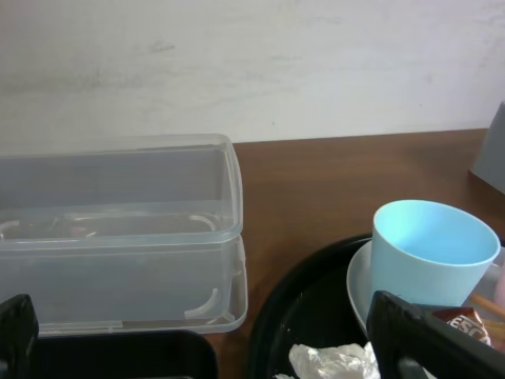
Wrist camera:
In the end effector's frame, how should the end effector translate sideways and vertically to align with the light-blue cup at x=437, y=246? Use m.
0.178m right; 0.080m down

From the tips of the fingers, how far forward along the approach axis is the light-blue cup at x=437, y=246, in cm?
14.3cm

